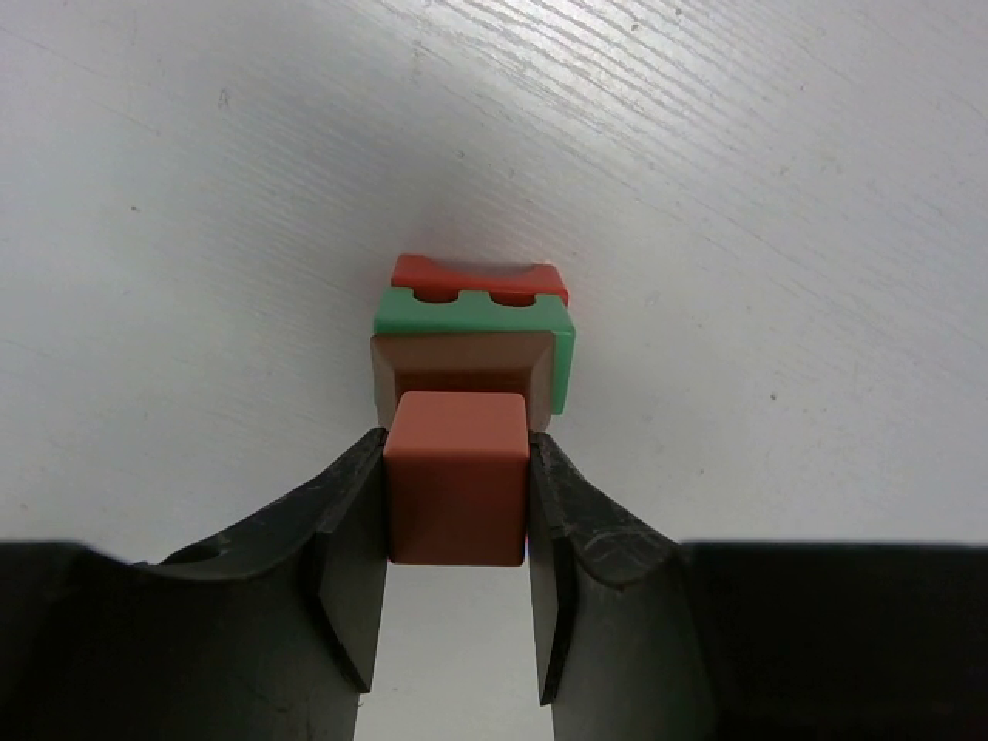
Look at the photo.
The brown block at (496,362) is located 0.026 m from the end effector's fingertips.
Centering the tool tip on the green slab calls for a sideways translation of 0.018 m to the left.
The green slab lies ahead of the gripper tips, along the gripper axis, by 0.043 m.
